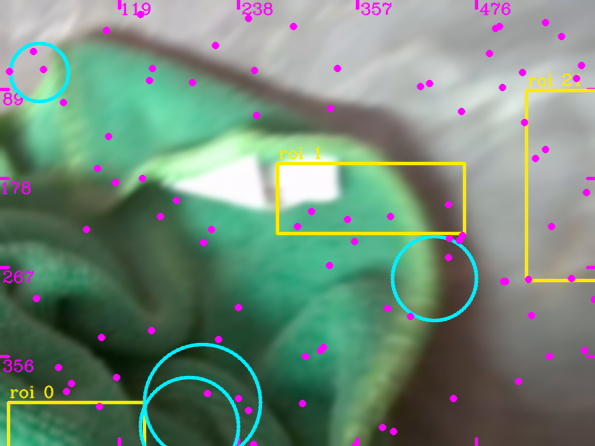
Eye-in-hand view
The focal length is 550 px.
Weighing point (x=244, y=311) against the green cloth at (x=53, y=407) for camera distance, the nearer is the green cloth at (x=53, y=407).
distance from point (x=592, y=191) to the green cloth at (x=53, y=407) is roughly 8.5cm
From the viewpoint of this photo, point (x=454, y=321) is 9.8cm away.
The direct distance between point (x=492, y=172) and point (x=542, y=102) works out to 1.1cm.
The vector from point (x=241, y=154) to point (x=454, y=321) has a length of 4.6cm.
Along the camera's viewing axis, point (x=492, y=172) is 9.8cm out.
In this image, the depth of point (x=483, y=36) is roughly 10.1cm.
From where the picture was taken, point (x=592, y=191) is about 9.2cm away.
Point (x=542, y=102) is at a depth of 9.6cm.
